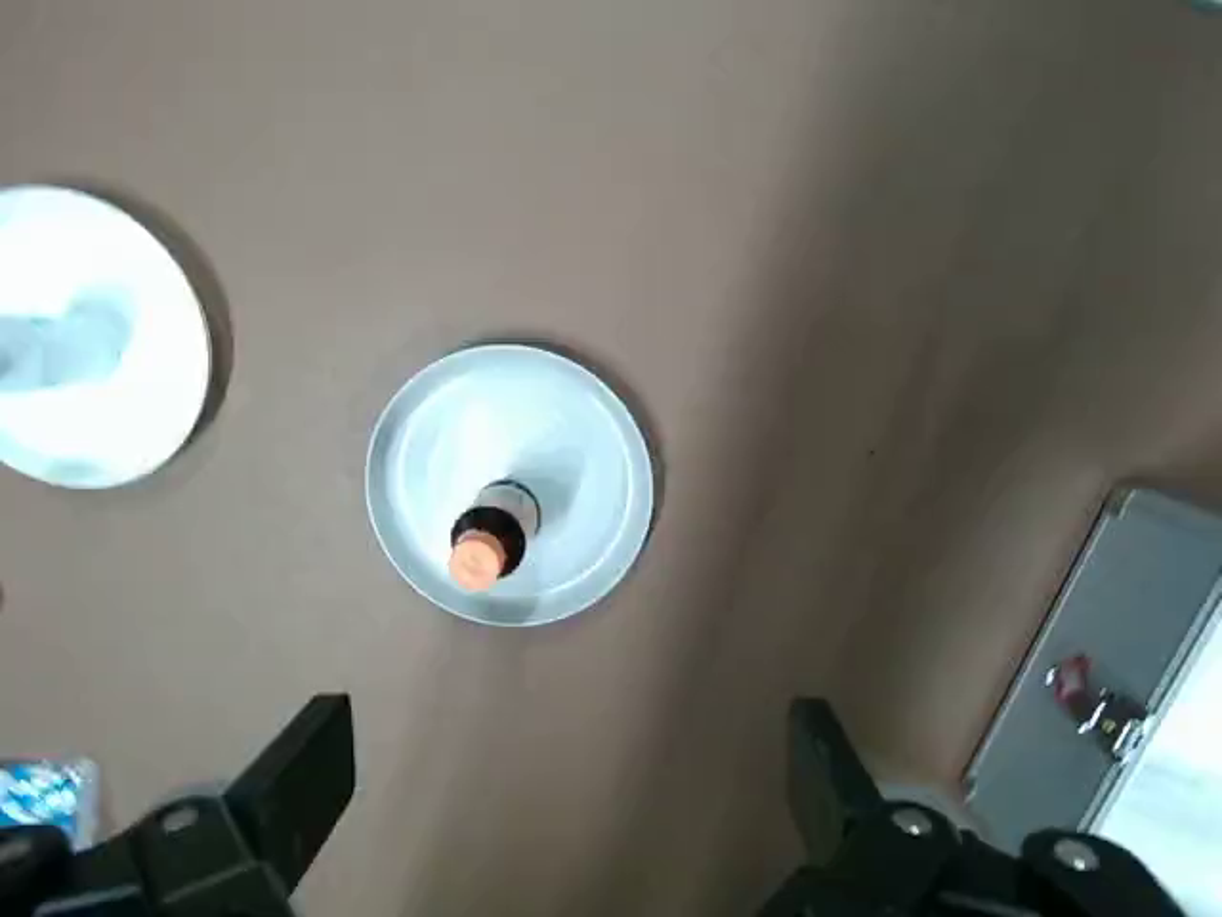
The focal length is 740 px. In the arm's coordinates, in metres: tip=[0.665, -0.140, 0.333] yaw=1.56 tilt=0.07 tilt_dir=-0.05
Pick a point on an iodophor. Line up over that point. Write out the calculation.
Iodophor: at (489, 537)
Where the gripper would land: (611, 449)
Offset right in the image ≈ -0.065 m
Offset up in the image ≈ -0.034 m
Image right, in the arm's axes = (cos(yaw), sin(yaw)) = (cos(1.56), sin(1.56)) = (0.011, 1.000)
Image up, in the arm's axes = (-sin(yaw), cos(yaw)) = (-1.000, 0.011)
Move = offset right × image right + offset up × image up = -0.065 × (0.011, 1.000) + (-0.034) × (-1.000, 0.011) = (0.033, -0.065) m
New position = tip + move = (0.665, -0.140) + (0.033, -0.065) = (0.698, -0.205) m
Distance to move = √(0.033² + (-0.065)²) = 0.073 m
Already lined up (within 0.02 m)? 0.073 ≥ 0.02, so no
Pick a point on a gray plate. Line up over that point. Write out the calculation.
Gray plate: at (449, 430)
Where the gripper would land: (611, 449)
Offset right in the image ≈ -0.105 m
Offset up in the image ≈ 0.013 m
Image right, in the arm's axes = (cos(yaw), sin(yaw)) = (cos(1.56), sin(1.56)) = (0.011, 1.000)
Image up, in the arm's axes = (-sin(yaw), cos(yaw)) = (-1.000, 0.011)
Move = offset right × image right + offset up × image up = -0.105 × (0.011, 1.000) + 0.013 × (-1.000, 0.011) = (-0.014, -0.105) m
New position = tip + move = (0.665, -0.140) + (-0.014, -0.105) = (0.651, -0.245) m
Distance to move = √((-0.014)² + (-0.105)²) = 0.106 m
Already lined up (within 0.02 m)? 0.106 ≥ 0.02, so no
